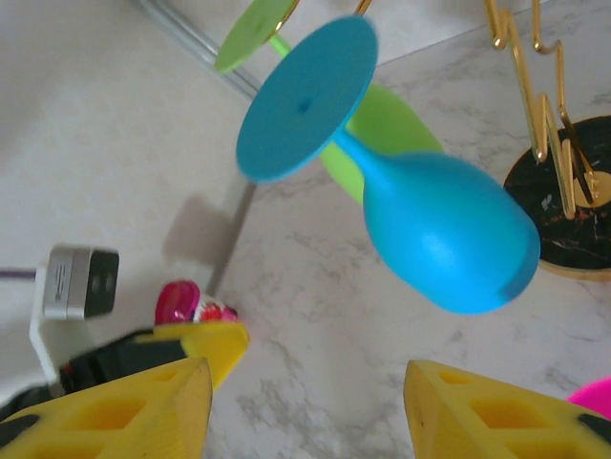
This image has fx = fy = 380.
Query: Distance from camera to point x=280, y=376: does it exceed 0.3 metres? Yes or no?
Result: yes
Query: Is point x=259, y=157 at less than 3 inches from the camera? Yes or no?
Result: no
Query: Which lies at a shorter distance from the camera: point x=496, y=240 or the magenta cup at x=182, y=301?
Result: point x=496, y=240
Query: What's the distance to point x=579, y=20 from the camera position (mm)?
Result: 423 millimetres
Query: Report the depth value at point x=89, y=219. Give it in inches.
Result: 24.7 inches
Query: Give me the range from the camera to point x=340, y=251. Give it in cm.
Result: 53.5 centimetres
